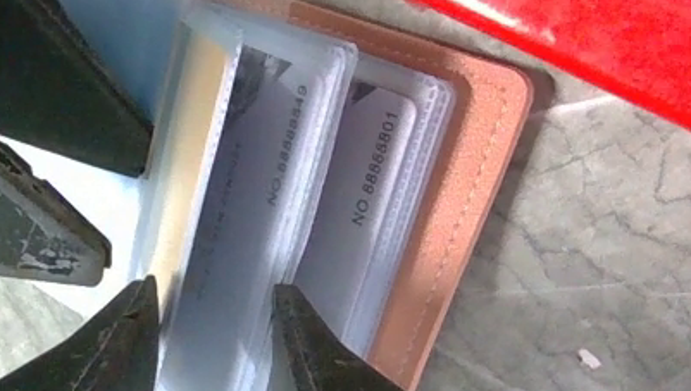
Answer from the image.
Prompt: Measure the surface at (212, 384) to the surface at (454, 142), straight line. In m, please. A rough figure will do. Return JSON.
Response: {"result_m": 0.08}

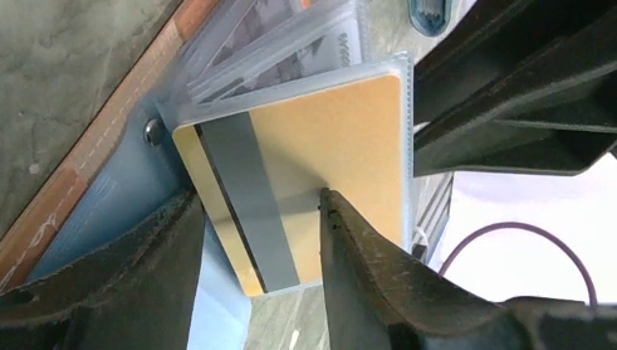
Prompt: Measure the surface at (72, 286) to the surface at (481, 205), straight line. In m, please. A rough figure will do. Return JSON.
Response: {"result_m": 0.69}

